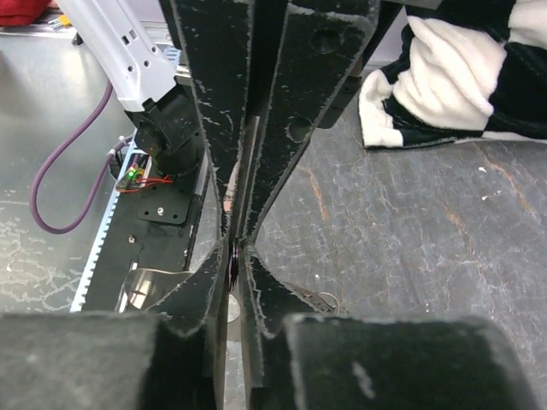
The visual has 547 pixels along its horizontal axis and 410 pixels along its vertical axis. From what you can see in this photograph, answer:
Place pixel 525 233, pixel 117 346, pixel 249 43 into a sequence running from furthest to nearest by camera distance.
pixel 525 233, pixel 249 43, pixel 117 346

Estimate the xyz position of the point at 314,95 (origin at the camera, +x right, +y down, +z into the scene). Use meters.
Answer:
(0.012, -0.032, 0.109)

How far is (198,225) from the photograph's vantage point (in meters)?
0.49

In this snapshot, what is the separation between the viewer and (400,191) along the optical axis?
1.721 feet

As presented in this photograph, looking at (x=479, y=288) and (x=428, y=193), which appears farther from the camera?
(x=428, y=193)

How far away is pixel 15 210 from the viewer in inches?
19.08

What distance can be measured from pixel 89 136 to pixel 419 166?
1.630ft

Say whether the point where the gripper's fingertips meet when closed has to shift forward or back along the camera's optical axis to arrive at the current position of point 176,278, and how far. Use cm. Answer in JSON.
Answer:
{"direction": "forward", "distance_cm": 30.3}

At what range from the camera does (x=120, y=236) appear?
47.2cm

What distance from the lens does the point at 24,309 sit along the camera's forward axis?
0.42 metres

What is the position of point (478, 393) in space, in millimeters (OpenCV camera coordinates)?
(16, 15, 31)

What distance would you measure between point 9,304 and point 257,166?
17.94 inches

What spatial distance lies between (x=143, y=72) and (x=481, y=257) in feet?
1.49

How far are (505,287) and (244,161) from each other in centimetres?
45.3

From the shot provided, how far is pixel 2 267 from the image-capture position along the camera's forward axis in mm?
445

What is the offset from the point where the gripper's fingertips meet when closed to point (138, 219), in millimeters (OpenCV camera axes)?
(-167, 3, 336)

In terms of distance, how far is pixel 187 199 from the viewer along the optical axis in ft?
1.62

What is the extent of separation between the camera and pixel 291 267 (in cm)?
46.7

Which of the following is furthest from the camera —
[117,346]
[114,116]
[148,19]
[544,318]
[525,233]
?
[148,19]

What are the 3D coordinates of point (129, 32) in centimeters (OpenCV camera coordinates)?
(-14.4, -17.2, 35.6)

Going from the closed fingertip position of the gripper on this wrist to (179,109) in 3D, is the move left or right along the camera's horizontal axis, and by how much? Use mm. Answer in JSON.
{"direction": "left", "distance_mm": 89}

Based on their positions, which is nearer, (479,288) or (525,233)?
(479,288)

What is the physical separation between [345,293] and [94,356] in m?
0.45

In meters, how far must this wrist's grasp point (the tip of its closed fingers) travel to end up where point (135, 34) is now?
0.31

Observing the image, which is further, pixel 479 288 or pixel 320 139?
pixel 320 139

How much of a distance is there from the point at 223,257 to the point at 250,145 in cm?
4.0

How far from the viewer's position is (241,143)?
127 millimetres
